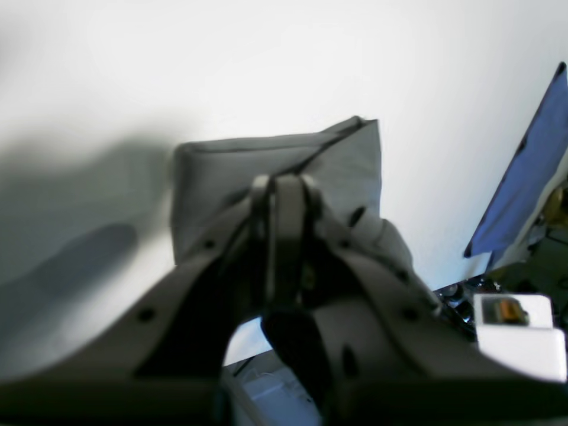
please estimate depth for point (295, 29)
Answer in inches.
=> Approximately 9.8in.
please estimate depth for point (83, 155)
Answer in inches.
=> Approximately 7.5in.
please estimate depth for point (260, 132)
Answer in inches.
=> Approximately 10.5in.
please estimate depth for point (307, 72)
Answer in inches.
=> Approximately 10.8in.
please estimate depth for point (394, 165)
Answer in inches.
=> Approximately 16.7in.
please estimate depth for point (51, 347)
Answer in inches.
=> Approximately 8.6in.
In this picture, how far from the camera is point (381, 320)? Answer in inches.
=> About 2.6in.
